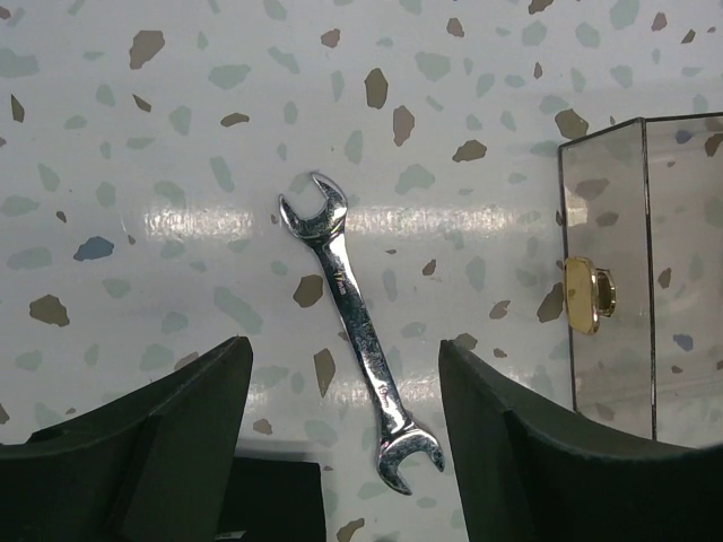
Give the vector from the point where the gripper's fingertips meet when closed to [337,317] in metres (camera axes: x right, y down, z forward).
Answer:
(-0.009, -0.001, 0.092)

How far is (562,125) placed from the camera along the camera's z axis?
247 millimetres

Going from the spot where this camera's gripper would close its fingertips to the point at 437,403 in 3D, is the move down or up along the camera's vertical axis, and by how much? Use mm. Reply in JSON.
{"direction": "down", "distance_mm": 50}

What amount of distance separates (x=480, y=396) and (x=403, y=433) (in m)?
0.169

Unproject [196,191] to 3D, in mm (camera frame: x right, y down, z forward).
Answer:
(-88, -43, 225)

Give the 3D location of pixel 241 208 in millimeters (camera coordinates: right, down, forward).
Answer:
(-66, -34, 228)

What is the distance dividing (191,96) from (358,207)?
0.331 feet

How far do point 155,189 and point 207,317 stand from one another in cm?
7.1

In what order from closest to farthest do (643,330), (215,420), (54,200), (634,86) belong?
(215,420), (643,330), (54,200), (634,86)

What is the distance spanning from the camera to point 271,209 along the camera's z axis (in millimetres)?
230

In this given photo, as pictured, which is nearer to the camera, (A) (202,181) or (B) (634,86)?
(A) (202,181)

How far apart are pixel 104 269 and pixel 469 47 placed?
0.734ft

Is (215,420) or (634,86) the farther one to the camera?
(634,86)

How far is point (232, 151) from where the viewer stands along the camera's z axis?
22.5 centimetres

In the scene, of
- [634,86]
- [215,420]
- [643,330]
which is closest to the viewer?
[215,420]

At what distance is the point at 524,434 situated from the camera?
2.88 inches

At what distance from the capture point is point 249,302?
0.234 m

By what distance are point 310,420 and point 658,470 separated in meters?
0.219

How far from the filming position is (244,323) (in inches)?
9.22

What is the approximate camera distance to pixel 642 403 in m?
0.202

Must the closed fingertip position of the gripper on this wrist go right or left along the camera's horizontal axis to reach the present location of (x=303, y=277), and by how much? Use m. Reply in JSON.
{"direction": "left", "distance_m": 0.027}

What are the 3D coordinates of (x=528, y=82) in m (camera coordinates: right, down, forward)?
(0.088, -0.106, 0.242)

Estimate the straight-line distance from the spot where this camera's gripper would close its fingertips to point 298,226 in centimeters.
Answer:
10.2

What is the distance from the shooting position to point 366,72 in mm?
230

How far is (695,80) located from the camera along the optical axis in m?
0.254

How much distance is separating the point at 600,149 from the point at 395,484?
0.211 meters

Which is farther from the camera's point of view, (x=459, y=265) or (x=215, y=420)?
(x=459, y=265)
